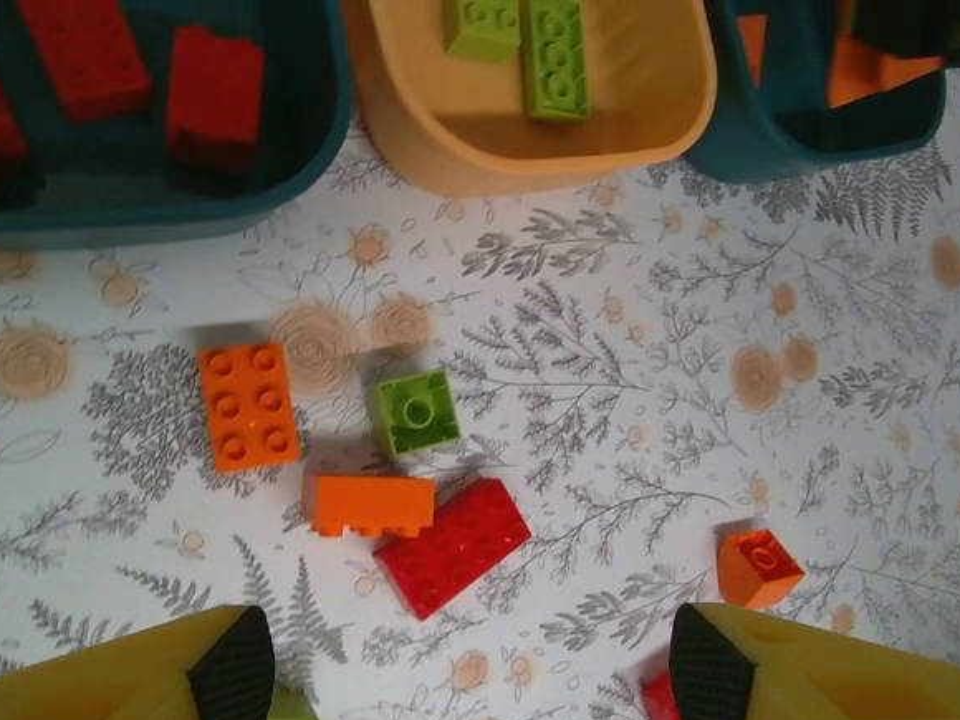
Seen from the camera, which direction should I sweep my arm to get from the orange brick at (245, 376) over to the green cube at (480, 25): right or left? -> right
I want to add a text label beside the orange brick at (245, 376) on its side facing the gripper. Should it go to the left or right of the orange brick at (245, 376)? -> right
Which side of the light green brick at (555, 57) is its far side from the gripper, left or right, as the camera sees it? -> right
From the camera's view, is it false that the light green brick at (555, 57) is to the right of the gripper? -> no
